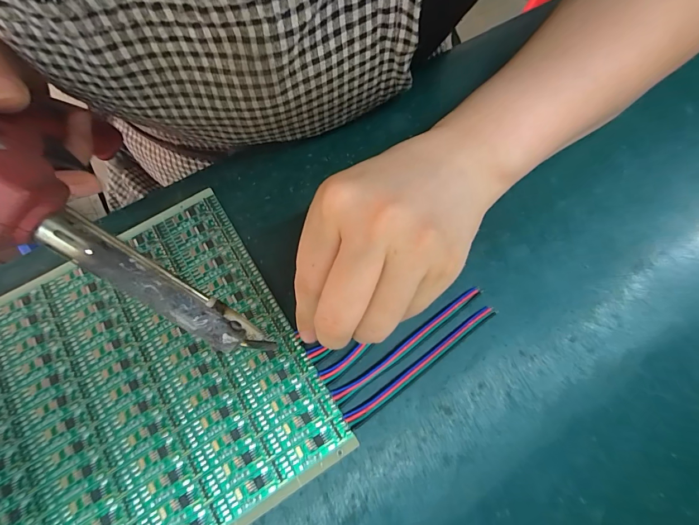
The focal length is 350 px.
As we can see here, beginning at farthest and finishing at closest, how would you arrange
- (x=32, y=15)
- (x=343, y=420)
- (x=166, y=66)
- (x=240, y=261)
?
(x=240, y=261)
(x=343, y=420)
(x=166, y=66)
(x=32, y=15)

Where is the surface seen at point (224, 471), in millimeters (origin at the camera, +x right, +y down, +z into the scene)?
(-60, 99, 165)

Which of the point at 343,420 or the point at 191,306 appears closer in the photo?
the point at 191,306

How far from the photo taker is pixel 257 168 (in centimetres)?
21.6

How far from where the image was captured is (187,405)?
0.568ft

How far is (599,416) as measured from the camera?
0.170 meters

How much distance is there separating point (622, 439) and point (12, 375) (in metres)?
0.304

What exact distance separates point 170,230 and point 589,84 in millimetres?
236

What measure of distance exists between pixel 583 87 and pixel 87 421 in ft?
0.970

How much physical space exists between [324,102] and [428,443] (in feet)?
0.587

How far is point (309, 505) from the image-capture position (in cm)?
16.1

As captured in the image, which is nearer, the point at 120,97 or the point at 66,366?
the point at 120,97

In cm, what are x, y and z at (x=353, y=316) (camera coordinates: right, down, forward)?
(0.2, 2.1, 13.3)

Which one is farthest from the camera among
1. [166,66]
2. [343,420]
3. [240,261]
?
[240,261]

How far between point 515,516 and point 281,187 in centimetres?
20.7

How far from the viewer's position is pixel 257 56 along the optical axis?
0.141m

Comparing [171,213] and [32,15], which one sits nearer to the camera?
[32,15]

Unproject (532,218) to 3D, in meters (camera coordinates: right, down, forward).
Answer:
(0.107, -0.026, 0.202)

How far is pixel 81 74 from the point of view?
0.146 meters

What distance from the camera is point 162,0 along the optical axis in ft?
0.400

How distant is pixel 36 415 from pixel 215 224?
128 mm

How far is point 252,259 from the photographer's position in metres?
0.196

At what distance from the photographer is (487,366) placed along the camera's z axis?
179mm
